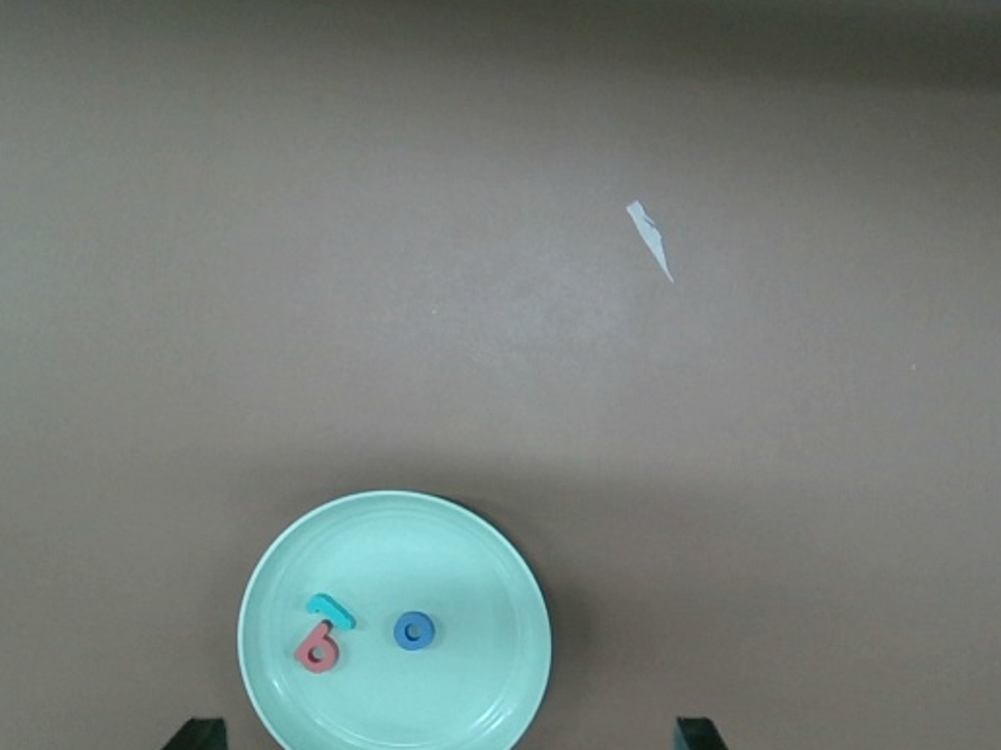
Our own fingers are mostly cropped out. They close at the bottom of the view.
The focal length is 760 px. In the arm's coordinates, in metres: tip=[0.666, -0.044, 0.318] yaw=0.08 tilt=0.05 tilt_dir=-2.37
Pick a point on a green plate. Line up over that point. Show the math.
Green plate: at (398, 721)
Spot straight below the gripper: (504, 483)
Offset right in the picture ≈ -0.073 m
Offset up in the picture ≈ -0.157 m
Picture right, in the arm's axes = (cos(yaw), sin(yaw)) = (cos(0.08), sin(0.08)) = (0.997, 0.080)
Picture up, in the arm's axes = (-sin(yaw), cos(yaw)) = (-0.080, 0.997)
Move = offset right × picture right + offset up × picture up = -0.073 × (0.997, 0.080) + (-0.157) × (-0.080, 0.997) = (-0.060, -0.162) m
Goal = tip + move = (0.666, -0.044) + (-0.060, -0.162) = (0.606, -0.206) m
Length of the move = √((-0.060)² + (-0.162)²) = 0.173 m
Lined up already (within 0.02 m)? 0.173 ≥ 0.02, so no
